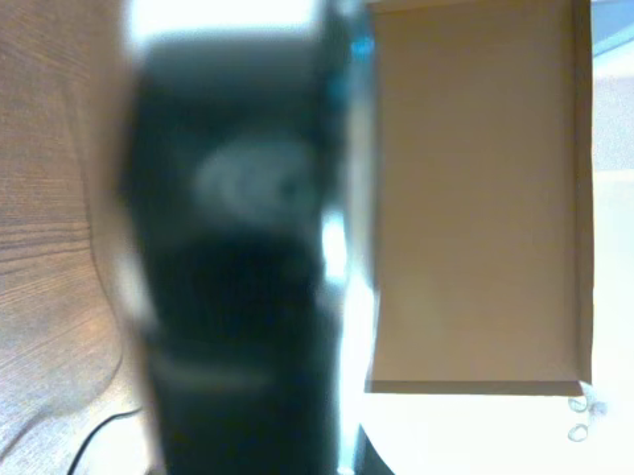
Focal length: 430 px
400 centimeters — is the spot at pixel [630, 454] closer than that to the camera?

Yes.

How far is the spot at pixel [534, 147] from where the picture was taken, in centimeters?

That's 89.8 centimeters.

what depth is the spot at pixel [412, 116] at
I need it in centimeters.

The camera is 91.8 centimeters from the spot at pixel [412, 116].

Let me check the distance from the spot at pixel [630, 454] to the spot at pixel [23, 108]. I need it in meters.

Estimated: 3.340 meters.

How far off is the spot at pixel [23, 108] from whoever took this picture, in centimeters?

Its depth is about 34.4 centimeters.

